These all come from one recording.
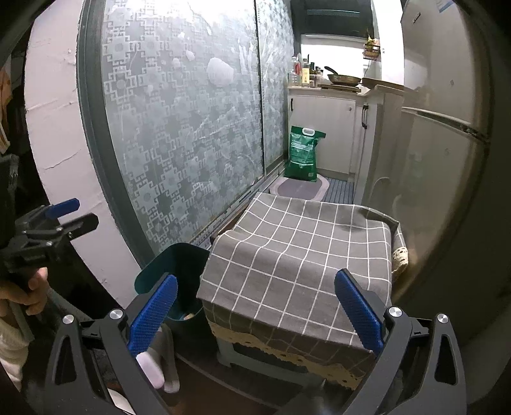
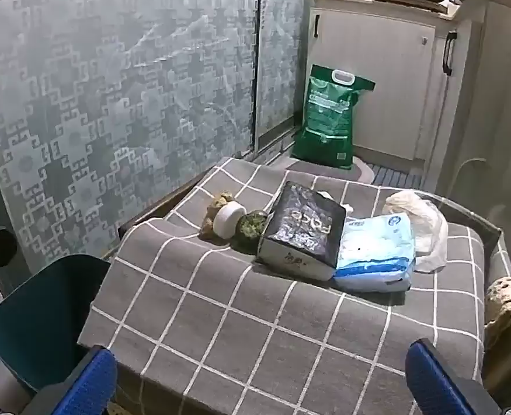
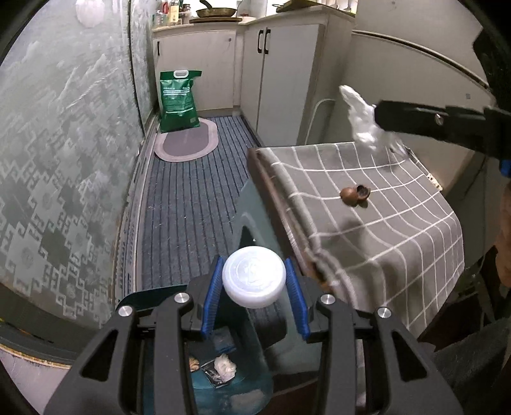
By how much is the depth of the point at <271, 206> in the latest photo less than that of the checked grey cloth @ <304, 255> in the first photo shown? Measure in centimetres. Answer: 11.1 centimeters
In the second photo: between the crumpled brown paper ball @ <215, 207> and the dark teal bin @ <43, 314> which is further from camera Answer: the dark teal bin
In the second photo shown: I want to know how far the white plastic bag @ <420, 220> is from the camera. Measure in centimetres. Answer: 27.9 centimeters
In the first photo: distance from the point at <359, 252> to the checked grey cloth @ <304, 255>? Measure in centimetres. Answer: 9.3 centimeters
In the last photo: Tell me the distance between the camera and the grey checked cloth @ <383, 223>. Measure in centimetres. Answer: 17.3 centimeters
